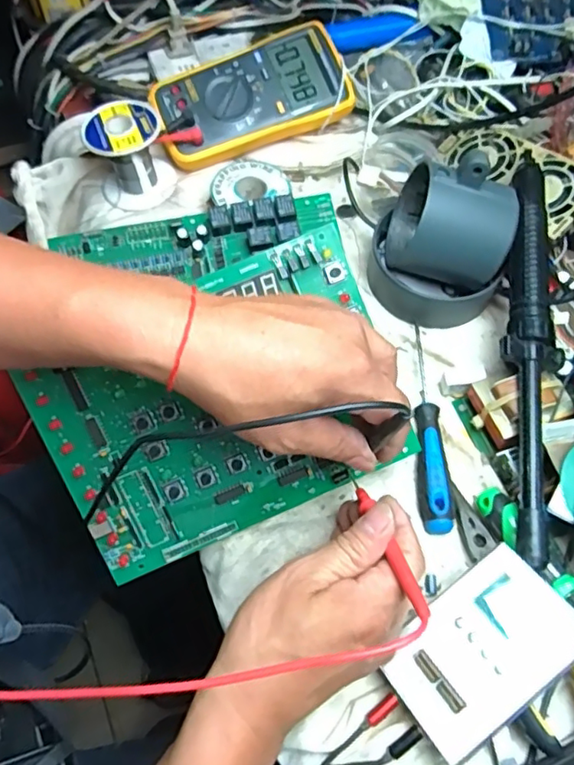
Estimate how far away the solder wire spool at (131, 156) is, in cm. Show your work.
Opposite edges: (109, 102), (152, 208)
True span ≈ 9.9 cm
Span in the image = √((152 - 109)² + (208 - 102)²) = 114 px
Focal length ≈ 580 px
Distance = focal length × true span / span in the image = 580 × 9.9 / 114 = 50.4 cm
